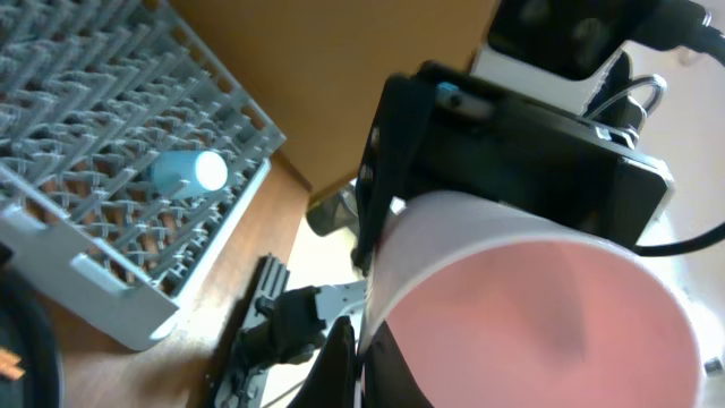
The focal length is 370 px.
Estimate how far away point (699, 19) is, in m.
0.118
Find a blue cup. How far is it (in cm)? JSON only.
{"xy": [186, 171], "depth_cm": 51.3}
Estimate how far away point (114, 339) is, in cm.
42.1
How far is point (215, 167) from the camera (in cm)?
53.4
